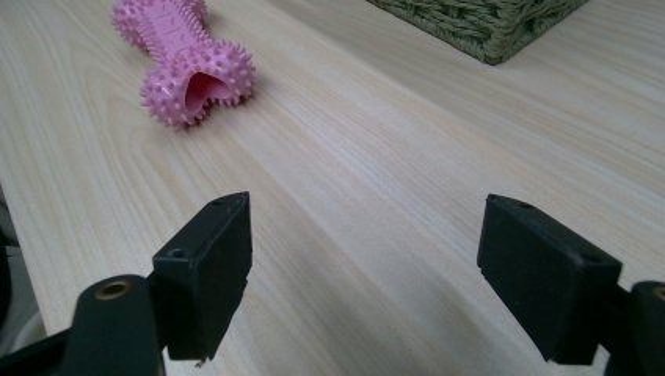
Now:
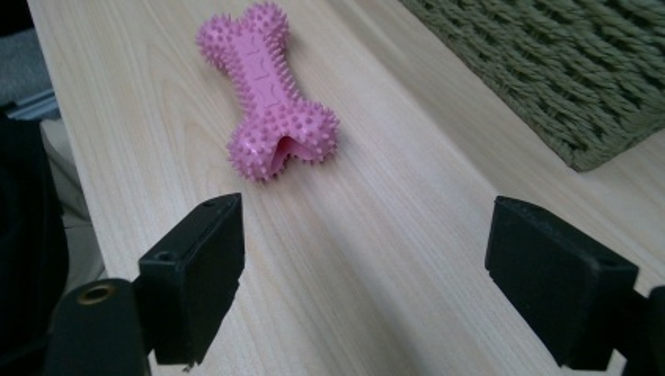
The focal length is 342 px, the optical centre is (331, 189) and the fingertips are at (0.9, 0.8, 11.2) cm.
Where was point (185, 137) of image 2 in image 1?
[108, 110]
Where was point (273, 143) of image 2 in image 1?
[184, 77]
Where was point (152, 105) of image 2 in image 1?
[75, 91]
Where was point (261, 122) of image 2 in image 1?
[171, 64]
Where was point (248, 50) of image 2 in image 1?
[159, 14]
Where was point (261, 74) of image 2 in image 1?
[171, 29]
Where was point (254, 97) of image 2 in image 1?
[165, 47]
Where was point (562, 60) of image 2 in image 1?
out of view
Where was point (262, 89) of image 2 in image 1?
[173, 39]
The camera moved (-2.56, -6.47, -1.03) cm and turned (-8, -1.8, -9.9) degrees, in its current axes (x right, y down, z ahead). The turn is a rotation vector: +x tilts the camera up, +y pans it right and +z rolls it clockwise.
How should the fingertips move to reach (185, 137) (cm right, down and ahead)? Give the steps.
Match in image 1: (108, 110)
Lens distortion: small
Without the rotation = (108, 110) rotated by (8, 1.8, 9.9) degrees = (134, 22)
Shift in y = 22 - 137 = -115 px
Pixels from centre = 22 - 189 = -167 px
Depth = (focal length * move down - pixels from centre * move ahead) / shift = (342 * (-6.47) - (-167) * (-1.03)) / (-115) = (-2212.74 - 172.01) / (-115) = -2384.75 / (-115) = 20.7 cm
Right of the camera = (x - centre x) * depth / focal length = (185 - 331) * 20.7 / 342 = -8.8 cm
Down from the camera = (y - centre y) * depth / focal length = (137 - 189) * 20.7 / 342 = -3.1 cm
From the fingertips = (right, down, depth) - fingertips = (-8.8, -3.1, 20.7) - (0.9, 0.8, 11.2) = (-9.7, -3.9, 9.5) cm
Is that point where the fingertips would close? no
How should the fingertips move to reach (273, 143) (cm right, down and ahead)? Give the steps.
Match in image 1: (184, 77)
Lens distortion: small
Without the rotation = (184, 77) rotated by (8, 1.8, 9.9) degrees = (214, -1)
Shift in y = -1 - 143 = -144 px
Pixels from centre = -1 - 189 = -190 px
Depth = (focal length * move down - pixels from centre * move ahead) / shift = (342 * (-6.47) - (-190) * (-1.03)) / (-144) = (-2212.74 - 195.7) / (-144) = -2408.44 / (-144) = 16.7 cm
Right of the camera = (x - centre x) * depth / focal length = (273 - 331) * 16.7 / 342 = -2.8 cm
Down from the camera = (y - centre y) * depth / focal length = (143 - 189) * 16.7 / 342 = -2.2 cm
From the fingertips = (right, down, depth) - fingertips = (-2.8, -2.2, 16.7) - (0.9, 0.8, 11.2) = (-3.7, -3.0, 5.5) cm
Is that point where the fingertips would close? no
